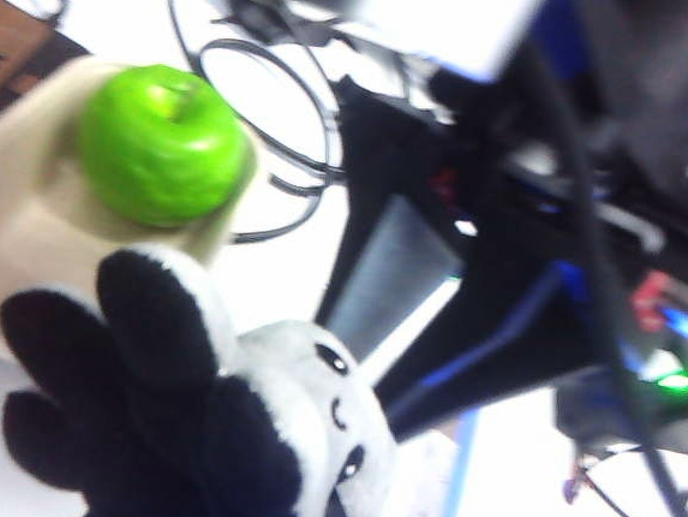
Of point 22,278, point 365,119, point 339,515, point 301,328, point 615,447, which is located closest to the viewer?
point 339,515

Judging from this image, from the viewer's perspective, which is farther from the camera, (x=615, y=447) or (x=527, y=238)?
(x=615, y=447)

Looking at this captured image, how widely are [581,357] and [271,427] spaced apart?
0.088 metres

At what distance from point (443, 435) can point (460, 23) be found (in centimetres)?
31.6

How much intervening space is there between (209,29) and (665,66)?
37.0 centimetres

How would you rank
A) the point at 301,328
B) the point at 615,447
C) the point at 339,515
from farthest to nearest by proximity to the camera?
1. the point at 615,447
2. the point at 301,328
3. the point at 339,515

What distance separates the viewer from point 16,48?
28.2 cm

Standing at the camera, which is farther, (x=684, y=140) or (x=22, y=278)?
(x=22, y=278)

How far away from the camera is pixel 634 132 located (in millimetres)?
114

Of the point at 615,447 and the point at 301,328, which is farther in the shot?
the point at 615,447

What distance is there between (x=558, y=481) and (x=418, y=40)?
1.257 feet

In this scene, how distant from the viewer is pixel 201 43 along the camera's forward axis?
40.5 cm

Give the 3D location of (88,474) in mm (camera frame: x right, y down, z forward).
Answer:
(-48, 41, 104)

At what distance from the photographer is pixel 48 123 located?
27.1 cm

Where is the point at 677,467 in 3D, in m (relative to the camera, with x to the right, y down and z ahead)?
(0.287, 0.179, 0.461)

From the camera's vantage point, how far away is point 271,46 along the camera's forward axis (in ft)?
1.463

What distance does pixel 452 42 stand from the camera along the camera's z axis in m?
0.095

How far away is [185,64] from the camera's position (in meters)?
0.388

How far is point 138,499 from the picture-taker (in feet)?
0.328

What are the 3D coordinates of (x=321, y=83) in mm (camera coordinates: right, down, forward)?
(-19, -146, 461)

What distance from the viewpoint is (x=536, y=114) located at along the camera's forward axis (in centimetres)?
12.2

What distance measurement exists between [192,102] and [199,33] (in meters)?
0.158

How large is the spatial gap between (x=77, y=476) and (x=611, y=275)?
0.109 m
